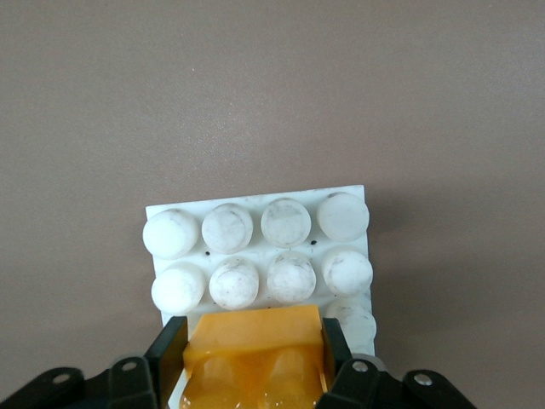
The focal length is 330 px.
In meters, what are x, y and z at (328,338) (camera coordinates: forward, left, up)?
(0.136, -0.022, -0.054)

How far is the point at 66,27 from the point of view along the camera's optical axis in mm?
183

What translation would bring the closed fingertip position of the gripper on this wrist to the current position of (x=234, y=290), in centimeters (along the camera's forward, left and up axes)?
(1.6, 1.2, 1.8)

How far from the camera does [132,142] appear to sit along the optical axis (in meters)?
0.19

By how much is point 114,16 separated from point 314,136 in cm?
13.1

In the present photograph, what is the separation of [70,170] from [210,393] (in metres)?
0.15

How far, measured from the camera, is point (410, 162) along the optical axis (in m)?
0.20

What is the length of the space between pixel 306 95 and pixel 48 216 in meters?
0.17

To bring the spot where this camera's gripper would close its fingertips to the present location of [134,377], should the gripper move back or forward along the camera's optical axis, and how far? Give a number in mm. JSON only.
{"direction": "back", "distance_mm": 61}

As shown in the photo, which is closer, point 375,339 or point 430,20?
point 430,20

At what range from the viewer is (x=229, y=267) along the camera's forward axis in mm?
182

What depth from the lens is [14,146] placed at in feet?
0.62

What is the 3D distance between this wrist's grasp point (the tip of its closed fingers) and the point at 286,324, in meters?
0.02

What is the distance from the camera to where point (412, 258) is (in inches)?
7.99

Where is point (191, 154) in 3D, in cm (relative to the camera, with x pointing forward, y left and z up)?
(19.3, 4.9, 3.1)

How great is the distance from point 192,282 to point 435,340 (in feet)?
0.52

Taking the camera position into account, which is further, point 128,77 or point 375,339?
point 375,339

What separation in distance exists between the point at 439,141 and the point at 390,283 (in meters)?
0.09

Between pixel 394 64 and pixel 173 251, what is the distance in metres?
0.16

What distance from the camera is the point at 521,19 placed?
7.38 inches

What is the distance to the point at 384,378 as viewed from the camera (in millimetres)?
111

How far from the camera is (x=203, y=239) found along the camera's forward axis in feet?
0.63

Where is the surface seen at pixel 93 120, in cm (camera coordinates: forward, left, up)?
(18.9, 10.5, 5.1)

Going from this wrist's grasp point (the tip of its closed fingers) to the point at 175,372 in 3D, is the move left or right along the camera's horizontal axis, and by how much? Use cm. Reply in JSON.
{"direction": "left", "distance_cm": 3.2}
